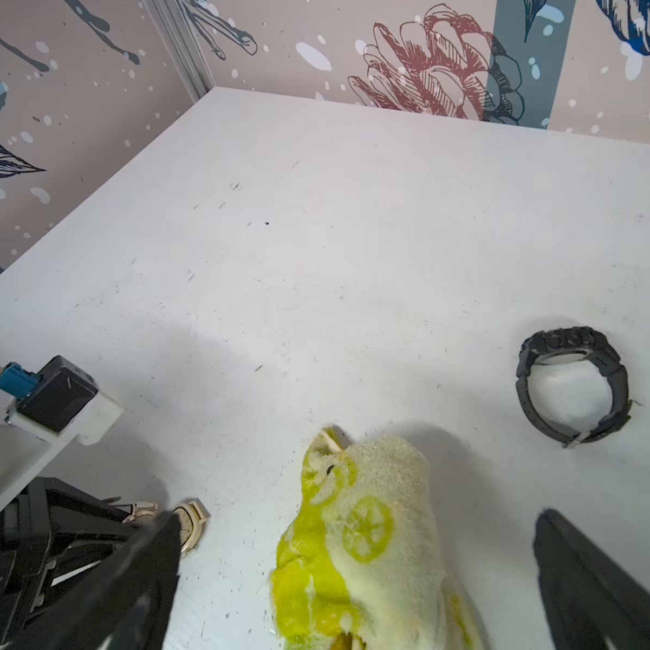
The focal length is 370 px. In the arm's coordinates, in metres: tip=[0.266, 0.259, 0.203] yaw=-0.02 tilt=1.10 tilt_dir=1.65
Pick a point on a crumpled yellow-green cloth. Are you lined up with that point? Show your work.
Crumpled yellow-green cloth: at (364, 534)
Going straight down, the gripper lands at: (398, 565)
Error right in the image ≈ -0.018 m
Error up in the image ≈ 0.014 m
Image right, in the arm's axes = (cos(yaw), sin(yaw)) = (cos(-0.02), sin(-0.02)) = (1.000, -0.020)
Image up, in the arm's axes = (-sin(yaw), cos(yaw)) = (0.020, 1.000)
Move = error right × image right + error up × image up = -0.018 × (1.000, -0.020) + 0.014 × (0.020, 1.000) = (-0.018, 0.014) m
New position = tip + move = (0.266, 0.259) + (-0.018, 0.014) = (0.248, 0.273) m
Length of the move = √((-0.018)² + 0.014²) = 0.023 m
Lined up (within 0.02 m)? 0.023 ≥ 0.02, so no
